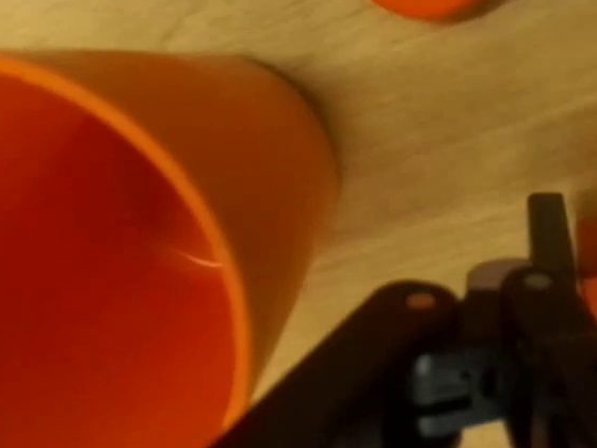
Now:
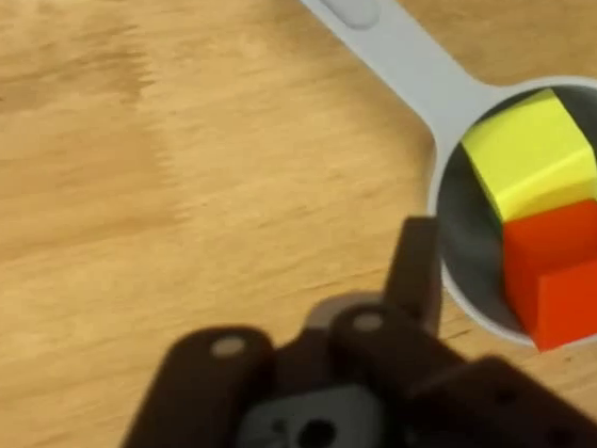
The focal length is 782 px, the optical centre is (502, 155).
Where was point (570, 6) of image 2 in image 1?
out of view
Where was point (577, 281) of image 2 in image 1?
out of view
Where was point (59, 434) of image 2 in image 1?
out of view
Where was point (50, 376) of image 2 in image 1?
out of view
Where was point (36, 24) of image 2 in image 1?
out of view
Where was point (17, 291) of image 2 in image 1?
out of view
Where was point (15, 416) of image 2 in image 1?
out of view
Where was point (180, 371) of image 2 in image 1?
on the gripper
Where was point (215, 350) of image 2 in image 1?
on the gripper
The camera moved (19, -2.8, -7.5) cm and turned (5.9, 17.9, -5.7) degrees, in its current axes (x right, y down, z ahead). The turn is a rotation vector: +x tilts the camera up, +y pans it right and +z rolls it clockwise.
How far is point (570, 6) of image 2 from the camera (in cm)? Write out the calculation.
Match in image 1: out of view, so can't triangulate
Depth by eye: about 29.4 cm
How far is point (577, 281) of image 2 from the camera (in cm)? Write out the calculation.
Match in image 1: out of view, so can't triangulate
Depth by eye: about 23.1 cm
